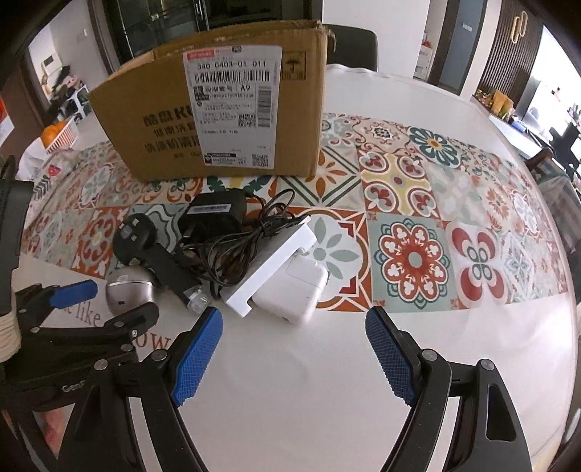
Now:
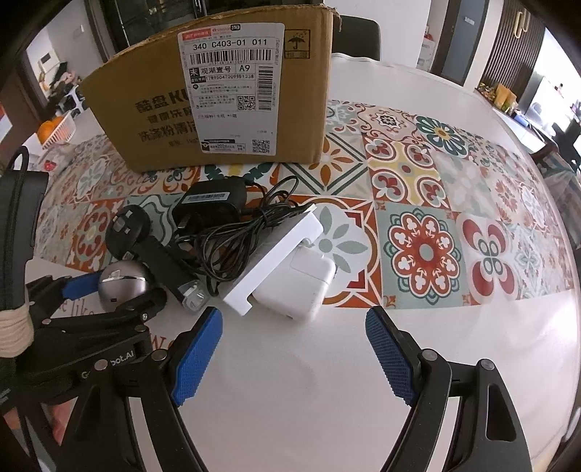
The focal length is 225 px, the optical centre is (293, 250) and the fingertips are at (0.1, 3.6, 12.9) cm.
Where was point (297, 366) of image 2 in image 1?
[293, 365]
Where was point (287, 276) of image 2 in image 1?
[283, 282]
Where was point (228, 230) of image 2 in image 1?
[230, 239]
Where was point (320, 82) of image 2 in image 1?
[315, 102]
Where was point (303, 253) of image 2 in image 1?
[298, 260]
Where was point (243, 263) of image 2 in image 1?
[244, 269]
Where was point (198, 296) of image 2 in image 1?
[201, 300]
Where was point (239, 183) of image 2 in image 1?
[239, 195]
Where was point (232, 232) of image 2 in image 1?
[234, 242]
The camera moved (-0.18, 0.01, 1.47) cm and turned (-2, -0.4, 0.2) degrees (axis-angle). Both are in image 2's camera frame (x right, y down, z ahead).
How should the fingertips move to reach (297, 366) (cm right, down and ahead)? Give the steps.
Match in image 1: (293, 365)
Lens distortion: small
Without the rotation = (293, 365) rotated by (2, 0.4, -0.2) degrees = (295, 355)
Disparity in y = 355 − 366 = -11 px
Pixels from centre = 355 − 250 = 105 px
Depth = (focal length × move down − pixels from centre × move ahead) ÷ disparity = (225 × 0.01 − 105 × 1.47) ÷ (-11) = (2.25 − 154.35) ÷ (-11) = -152.1 ÷ (-11) = 13.8 cm
Right of the camera ≈ 0.3 cm
Down from the camera ≈ 7.9 cm
Offset = (right, down, depth) − fingertips = (0.3, 7.9, 13.8) − (0.1, 3.6, 12.9) = (0.2, 4.3, 0.9) cm
Between the fingers? no
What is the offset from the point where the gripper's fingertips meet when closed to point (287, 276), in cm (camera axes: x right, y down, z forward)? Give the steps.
Match in image 1: (283, 282)
Lens distortion: small
Without the rotation = (283, 282) rotated by (2, 0.4, -0.2) degrees = (285, 274)
Disparity in x = 285 − 287 = -2 px, too small to triangulate
Estimated depth ≈ 13.7 cm
Right of the camera = (x − centre x) × depth ÷ focal length = (287 − 293) × 13.7 ÷ 225 = -0.4 cm
Down from the camera = (y − centre y) × depth ÷ focal length = (276 − 250) × 13.7 ÷ 225 = 1.6 cm
Offset = (right, down, depth) − fingertips = (-0.4, 1.6, 13.7) − (0.1, 3.6, 12.9) = (-0.5, -2.0, 0.8) cm
Between the fingers? maybe
